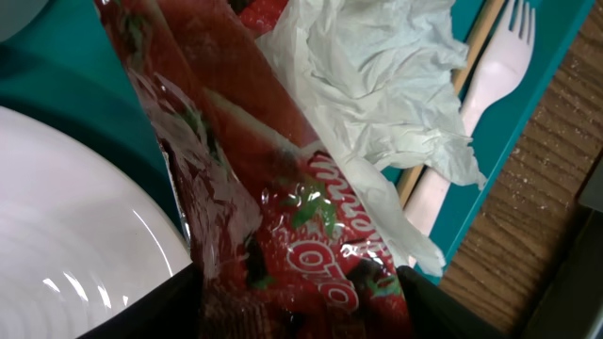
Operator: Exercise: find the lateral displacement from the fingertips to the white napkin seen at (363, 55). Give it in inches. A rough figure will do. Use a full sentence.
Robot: The left-right offset of the white napkin seen at (363, 55) with respect to the end effector is 1 in right.
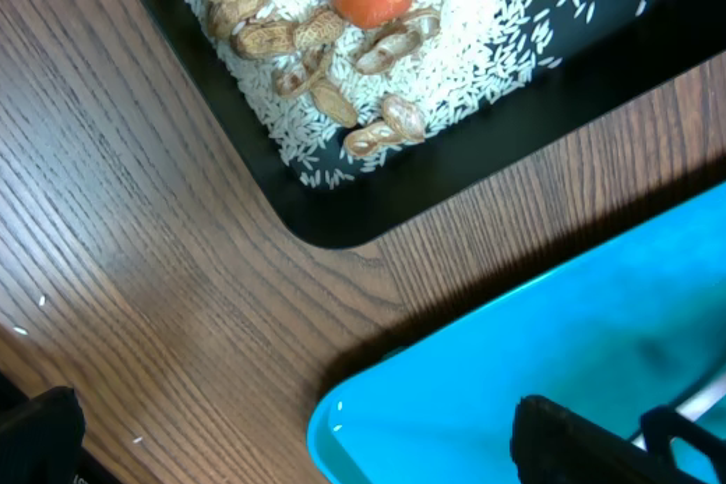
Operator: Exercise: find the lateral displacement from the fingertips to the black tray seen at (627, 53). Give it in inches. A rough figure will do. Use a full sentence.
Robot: The left-right offset of the black tray seen at (627, 53) with respect to the end effector is 5 in right.
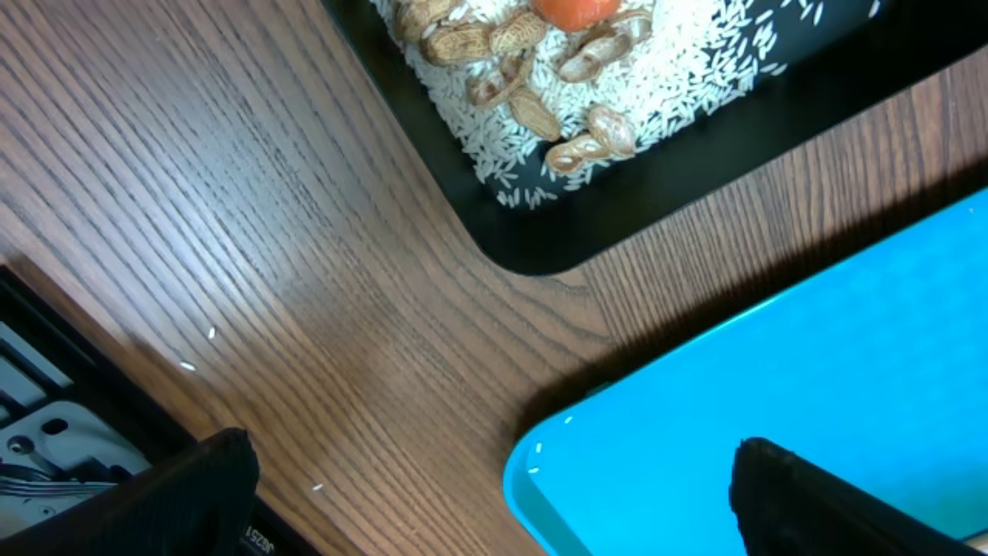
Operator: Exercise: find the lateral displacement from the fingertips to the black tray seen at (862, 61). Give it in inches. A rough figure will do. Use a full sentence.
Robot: The left-right offset of the black tray seen at (862, 61) with respect to the end effector is 5 in right.
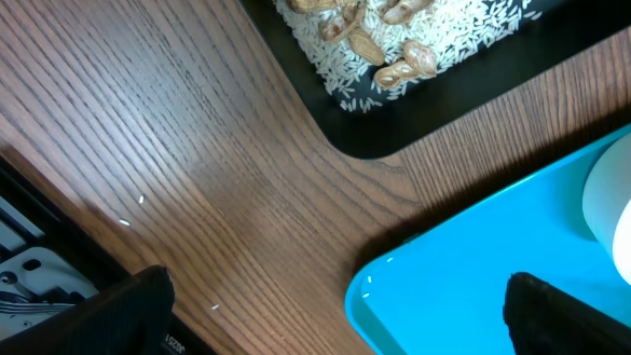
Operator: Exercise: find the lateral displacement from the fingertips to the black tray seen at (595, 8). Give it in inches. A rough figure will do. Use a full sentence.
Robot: The left-right offset of the black tray seen at (595, 8) with respect to the end effector is 5 in right.
